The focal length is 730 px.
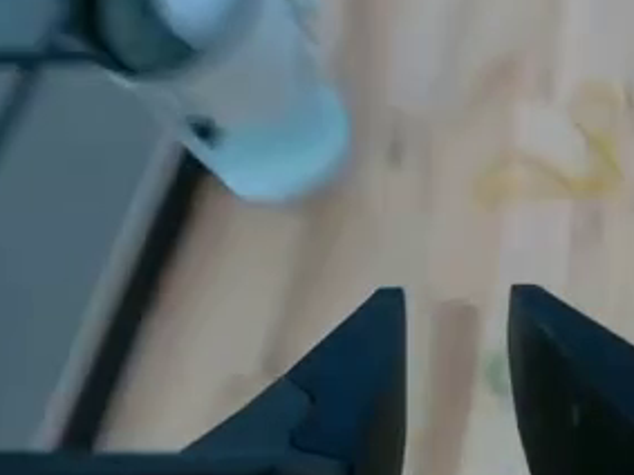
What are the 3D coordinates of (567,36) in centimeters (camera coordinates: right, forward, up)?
(17.8, 49.2, 14.2)

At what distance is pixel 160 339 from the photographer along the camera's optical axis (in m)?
0.491

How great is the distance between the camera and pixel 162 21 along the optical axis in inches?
15.79

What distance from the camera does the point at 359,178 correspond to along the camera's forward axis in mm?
497

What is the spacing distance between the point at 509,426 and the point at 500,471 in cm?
2.3

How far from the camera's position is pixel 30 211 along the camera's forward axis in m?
1.886

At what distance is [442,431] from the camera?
0.392 m

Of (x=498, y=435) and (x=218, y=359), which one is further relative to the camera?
(x=218, y=359)

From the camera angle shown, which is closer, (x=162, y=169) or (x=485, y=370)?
(x=485, y=370)

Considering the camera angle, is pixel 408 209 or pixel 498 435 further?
pixel 408 209

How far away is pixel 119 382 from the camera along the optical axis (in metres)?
0.486

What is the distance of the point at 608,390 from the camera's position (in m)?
0.070

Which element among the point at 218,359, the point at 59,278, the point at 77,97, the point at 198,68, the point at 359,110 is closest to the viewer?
the point at 198,68

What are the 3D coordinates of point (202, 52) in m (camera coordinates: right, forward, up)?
(-0.057, 0.370, 0.093)

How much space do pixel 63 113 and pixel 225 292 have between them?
171.0 cm

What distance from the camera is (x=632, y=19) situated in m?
0.478

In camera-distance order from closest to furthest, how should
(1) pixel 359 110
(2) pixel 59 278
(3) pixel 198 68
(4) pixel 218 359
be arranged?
(3) pixel 198 68 → (4) pixel 218 359 → (1) pixel 359 110 → (2) pixel 59 278

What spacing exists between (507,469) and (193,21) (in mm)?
283

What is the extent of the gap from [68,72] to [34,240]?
0.562 meters

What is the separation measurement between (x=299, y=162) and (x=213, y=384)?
15.9 centimetres

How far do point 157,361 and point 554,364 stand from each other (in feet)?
1.402

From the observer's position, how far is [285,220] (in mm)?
502

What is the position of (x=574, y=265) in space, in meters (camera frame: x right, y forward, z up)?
(0.149, 0.408, -0.016)
